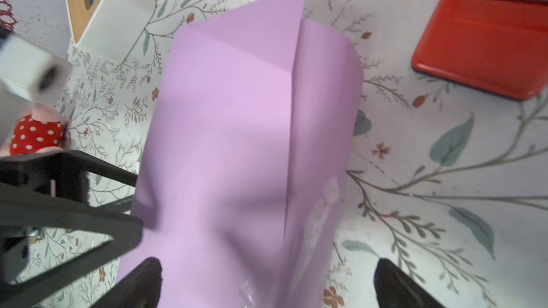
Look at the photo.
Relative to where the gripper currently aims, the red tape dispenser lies 95 mm to the right and 88 mm up.
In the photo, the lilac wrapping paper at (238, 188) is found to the left of the gripper.
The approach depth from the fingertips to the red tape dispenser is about 38 mm.
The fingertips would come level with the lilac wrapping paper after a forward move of 30 mm.
